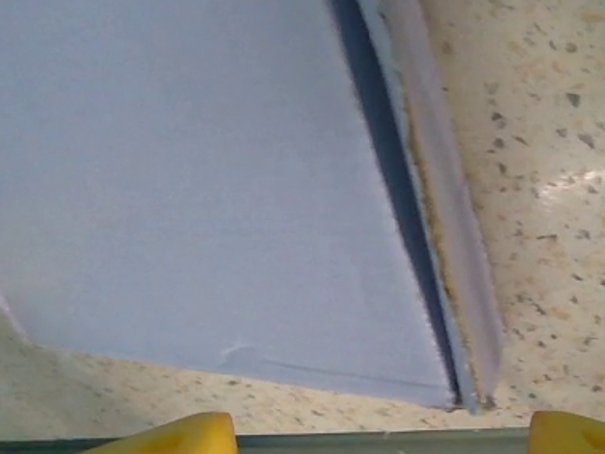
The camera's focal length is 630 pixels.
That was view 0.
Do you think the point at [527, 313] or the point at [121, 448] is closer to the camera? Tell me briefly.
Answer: That would be the point at [121, 448].
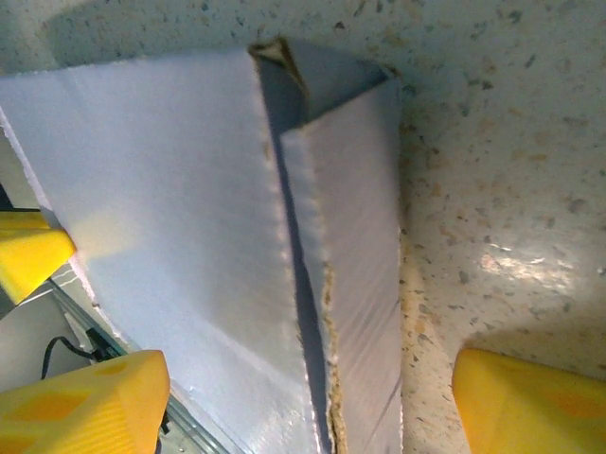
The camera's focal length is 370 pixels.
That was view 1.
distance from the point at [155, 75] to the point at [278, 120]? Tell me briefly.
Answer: Roughly 33 millimetres in a straight line.
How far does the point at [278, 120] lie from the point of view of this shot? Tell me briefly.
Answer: I'd say 58 millimetres.
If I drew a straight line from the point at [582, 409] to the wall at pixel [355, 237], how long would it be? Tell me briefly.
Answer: About 49 millimetres.
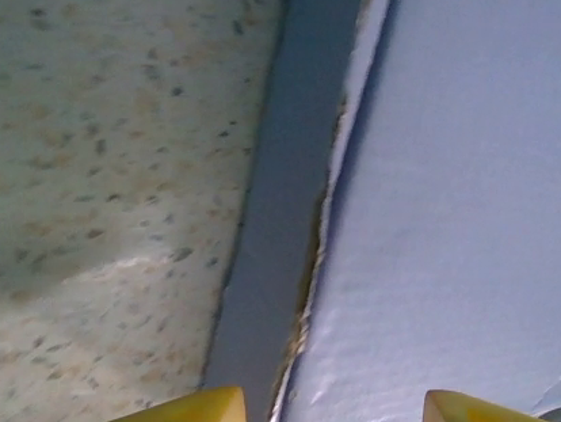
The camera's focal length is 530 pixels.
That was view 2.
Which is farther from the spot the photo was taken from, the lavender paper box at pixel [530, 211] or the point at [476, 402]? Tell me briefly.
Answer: The more distant is the lavender paper box at pixel [530, 211].
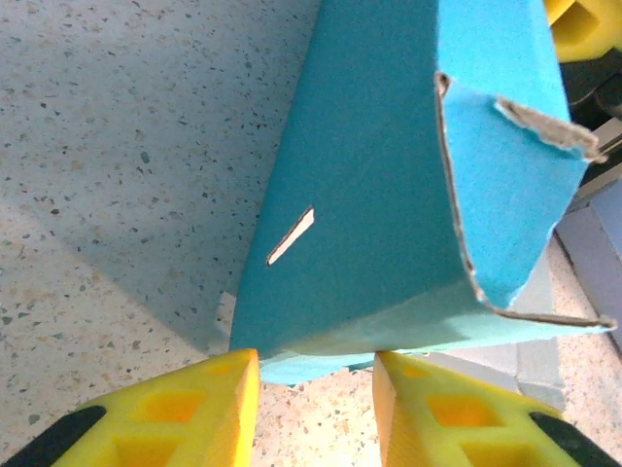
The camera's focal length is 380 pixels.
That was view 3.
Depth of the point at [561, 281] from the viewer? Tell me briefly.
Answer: Close to 295 millimetres.
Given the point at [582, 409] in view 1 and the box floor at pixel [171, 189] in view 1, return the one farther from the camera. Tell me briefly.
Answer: The farther one is the box floor at pixel [171, 189] in view 1.
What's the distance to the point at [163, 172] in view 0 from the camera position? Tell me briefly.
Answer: It's roughly 167 millimetres from the lens.
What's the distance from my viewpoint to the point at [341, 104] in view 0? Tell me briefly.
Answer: That's 123 millimetres.
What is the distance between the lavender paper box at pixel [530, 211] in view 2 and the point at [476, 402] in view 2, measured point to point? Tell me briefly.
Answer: Roughly 74 millimetres.
